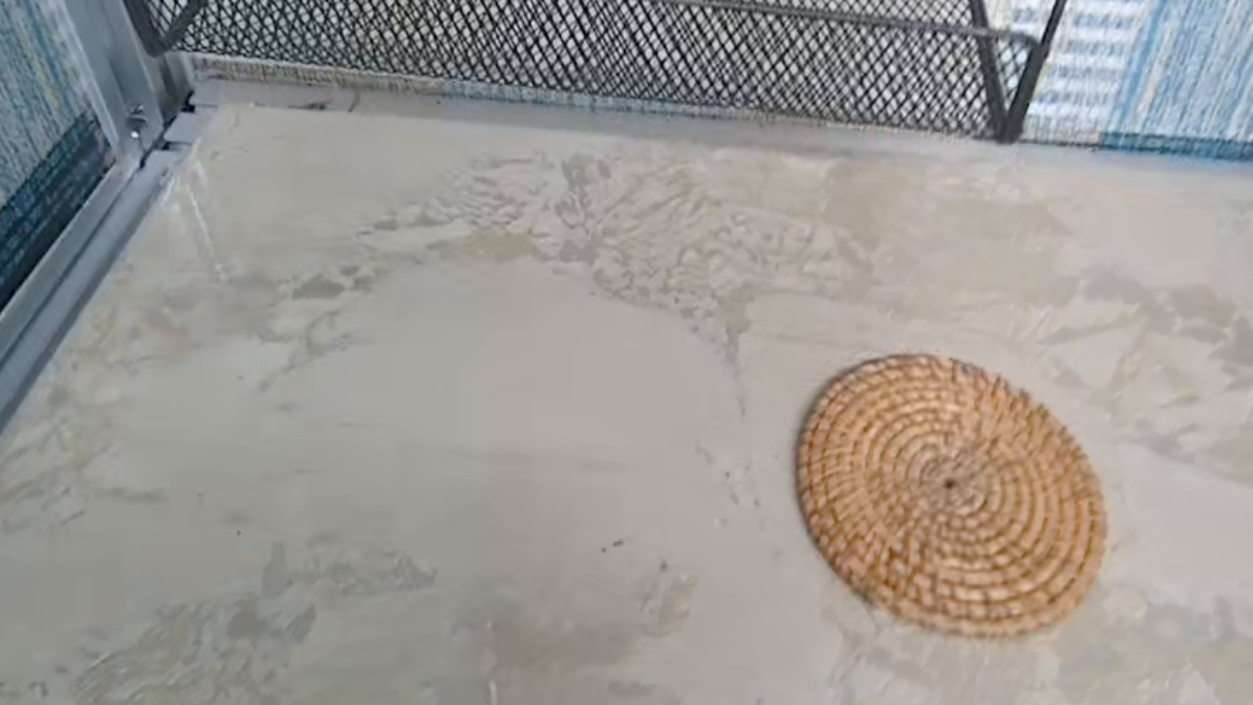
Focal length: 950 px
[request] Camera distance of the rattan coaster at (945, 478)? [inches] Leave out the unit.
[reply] 13.2
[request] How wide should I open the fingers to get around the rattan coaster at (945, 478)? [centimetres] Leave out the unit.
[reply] 10.6
